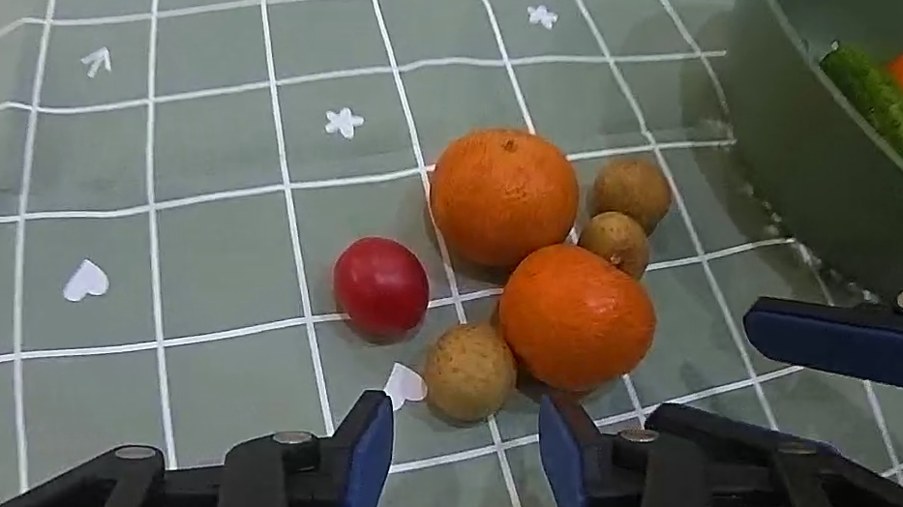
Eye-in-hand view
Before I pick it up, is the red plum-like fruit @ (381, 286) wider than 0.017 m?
yes
